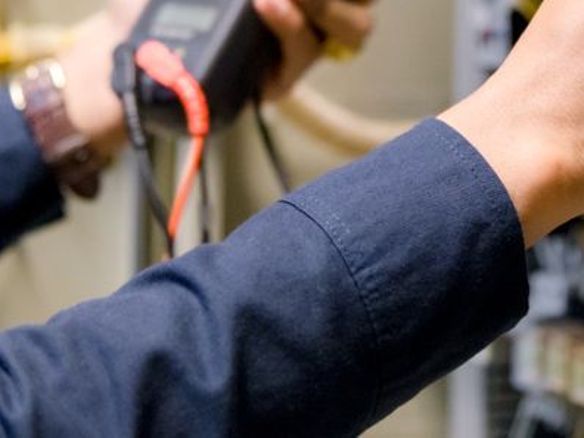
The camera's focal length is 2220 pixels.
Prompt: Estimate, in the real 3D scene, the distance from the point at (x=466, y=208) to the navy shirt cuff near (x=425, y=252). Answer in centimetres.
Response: Roughly 2.3 cm

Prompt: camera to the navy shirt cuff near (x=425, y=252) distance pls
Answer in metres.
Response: Roughly 0.839 m

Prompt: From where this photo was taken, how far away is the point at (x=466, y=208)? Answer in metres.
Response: Roughly 0.842 m

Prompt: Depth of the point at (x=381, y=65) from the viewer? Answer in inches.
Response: Roughly 57.6 in

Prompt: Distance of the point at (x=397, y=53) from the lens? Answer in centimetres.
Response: Roughly 146.9 cm

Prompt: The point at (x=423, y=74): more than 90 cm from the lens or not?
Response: Yes

